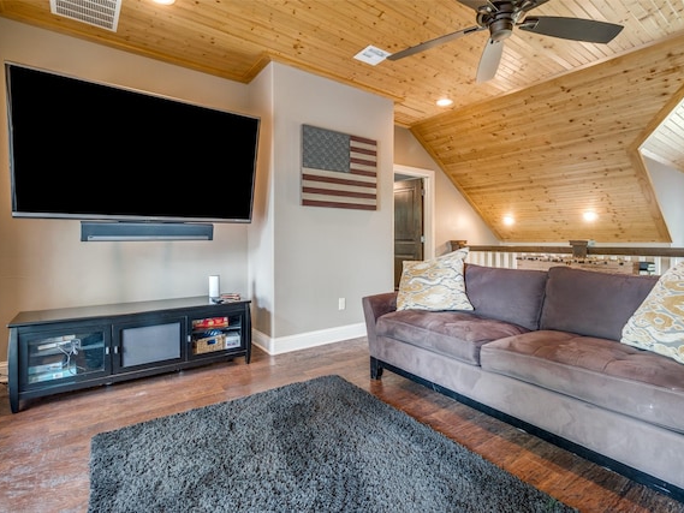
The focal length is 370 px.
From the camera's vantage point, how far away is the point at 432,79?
3.76 metres

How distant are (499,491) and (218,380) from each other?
203cm

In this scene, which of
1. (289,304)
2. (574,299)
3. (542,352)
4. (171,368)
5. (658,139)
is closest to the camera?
(542,352)

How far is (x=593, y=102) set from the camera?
12.6ft

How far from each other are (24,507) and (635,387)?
2.42 m

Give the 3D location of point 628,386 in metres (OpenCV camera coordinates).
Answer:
(1.14, 0.52, 1.47)

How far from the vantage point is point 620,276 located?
84.0 inches

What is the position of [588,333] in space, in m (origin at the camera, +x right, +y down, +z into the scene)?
(1.39, 0.43, 2.08)

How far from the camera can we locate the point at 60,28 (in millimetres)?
2840

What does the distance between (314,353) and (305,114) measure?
2.25m

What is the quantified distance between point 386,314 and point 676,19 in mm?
2992

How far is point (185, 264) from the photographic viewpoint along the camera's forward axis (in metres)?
3.43

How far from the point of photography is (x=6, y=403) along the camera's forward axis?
239 cm

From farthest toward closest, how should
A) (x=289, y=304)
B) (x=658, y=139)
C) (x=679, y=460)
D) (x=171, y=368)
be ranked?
1. (x=658, y=139)
2. (x=289, y=304)
3. (x=171, y=368)
4. (x=679, y=460)

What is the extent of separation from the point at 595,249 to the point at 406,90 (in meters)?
2.81

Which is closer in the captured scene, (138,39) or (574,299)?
(574,299)

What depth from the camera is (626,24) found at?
2.73 m

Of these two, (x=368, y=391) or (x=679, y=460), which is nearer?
(x=679, y=460)

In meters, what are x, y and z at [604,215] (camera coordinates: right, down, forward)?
(3.68, -0.57, 5.18)

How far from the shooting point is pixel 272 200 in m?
3.41

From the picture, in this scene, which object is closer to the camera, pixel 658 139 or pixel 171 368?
pixel 171 368

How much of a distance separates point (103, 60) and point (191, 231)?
1557 millimetres

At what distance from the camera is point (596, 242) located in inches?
226
